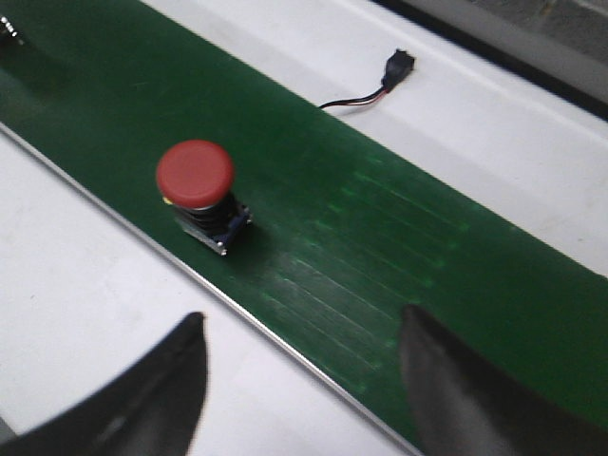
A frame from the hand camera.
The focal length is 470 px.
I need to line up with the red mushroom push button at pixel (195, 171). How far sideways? 5.6 centimeters left
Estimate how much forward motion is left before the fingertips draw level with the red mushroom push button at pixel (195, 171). 12.4 centimeters
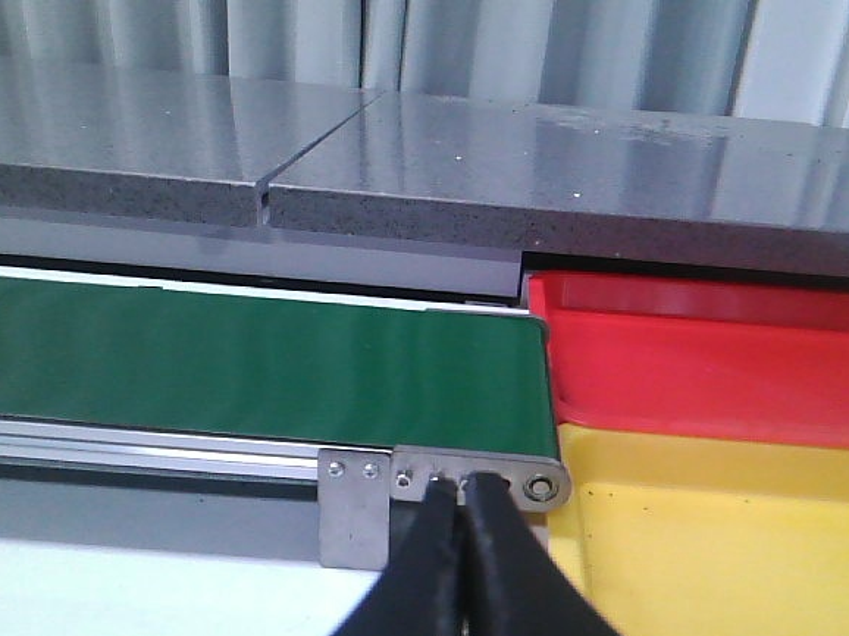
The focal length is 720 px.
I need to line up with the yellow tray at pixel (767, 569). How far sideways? 14.8 centimeters right
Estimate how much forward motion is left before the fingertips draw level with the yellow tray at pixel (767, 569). 20.3 centimeters
